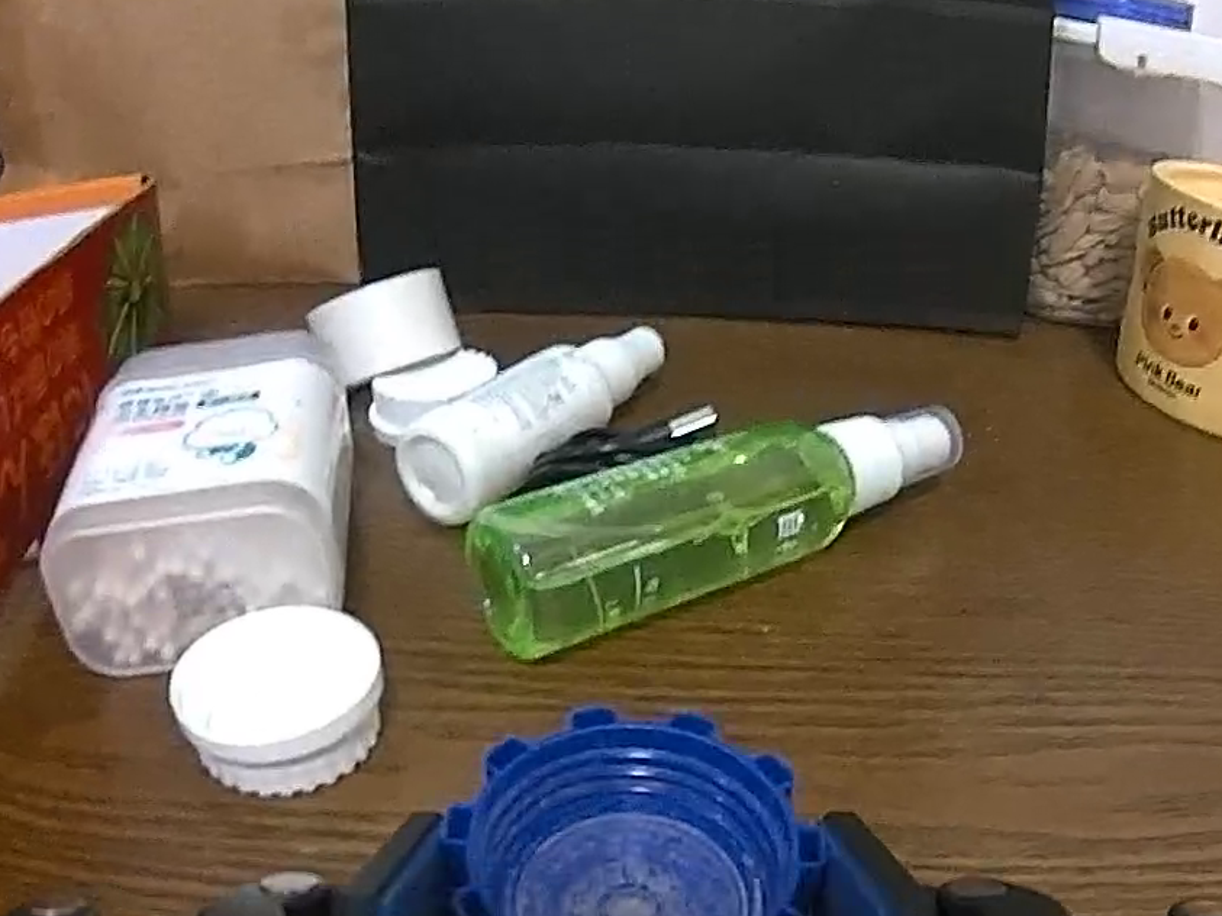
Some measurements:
Going by the picture, should the jar be shifted right or left to make it less off-centre? Return JSON.
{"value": "right"}

If your eyes travel up the frame, which of the jar or the blue cap at (626, 880) is the final one they meet? Return JSON.
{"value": "the jar"}

Which of the white lid or the white bottle at (525, 416) has the larger y coordinate if y increases upward in the image? Return JSON.
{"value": "the white bottle"}

From the camera's view, does putting your hand on the left side of the white lid and pushing move the white lid toward the blue cap at (626, 880)? Return JSON.
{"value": "yes"}

Would a depth camera at this viewpoint give the blue cap at (626, 880) a lesser depth reading than the white bottle at (525, 416)? Return JSON.
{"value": "yes"}

Suppose the white lid stays put and the blue cap at (626, 880) gets nudged toward it. Seen from the camera, does the blue cap at (626, 880) slide left or right? Return JSON.
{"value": "left"}

